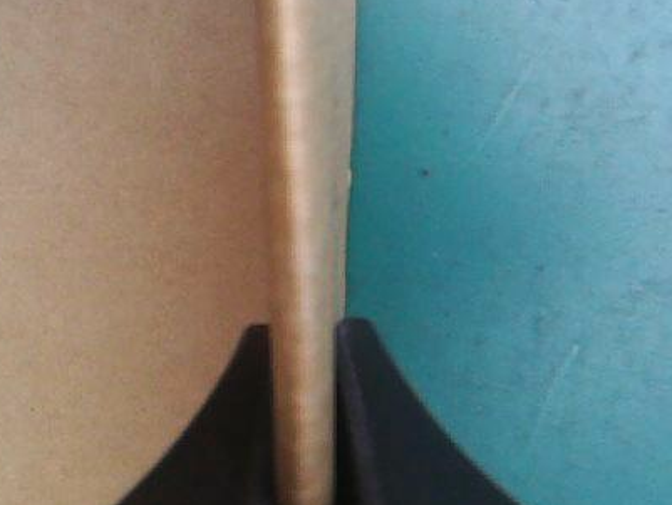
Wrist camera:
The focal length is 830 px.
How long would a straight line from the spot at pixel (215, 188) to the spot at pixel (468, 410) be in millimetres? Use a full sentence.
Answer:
Measured point to point, the spot at pixel (215, 188) and the spot at pixel (468, 410) are 73 mm apart.
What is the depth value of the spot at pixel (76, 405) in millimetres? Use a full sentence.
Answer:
Relative to the camera, the spot at pixel (76, 405) sits at a depth of 193 mm.
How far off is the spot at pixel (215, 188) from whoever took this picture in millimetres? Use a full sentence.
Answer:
The depth at the spot at pixel (215, 188) is 175 mm.
